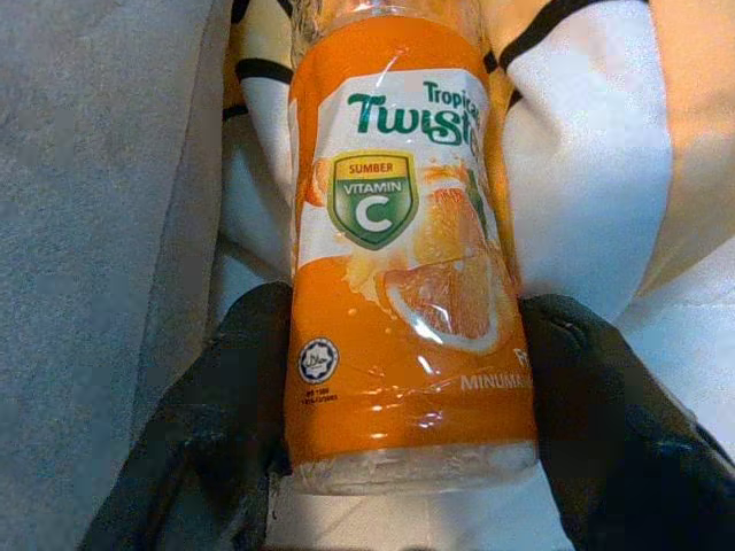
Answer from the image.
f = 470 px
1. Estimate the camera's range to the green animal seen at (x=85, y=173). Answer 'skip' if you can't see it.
skip
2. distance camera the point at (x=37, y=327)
~8.0 cm
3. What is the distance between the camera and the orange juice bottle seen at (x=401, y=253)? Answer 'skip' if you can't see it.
~8.2 cm
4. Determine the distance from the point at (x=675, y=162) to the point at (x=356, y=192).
~6.0 cm
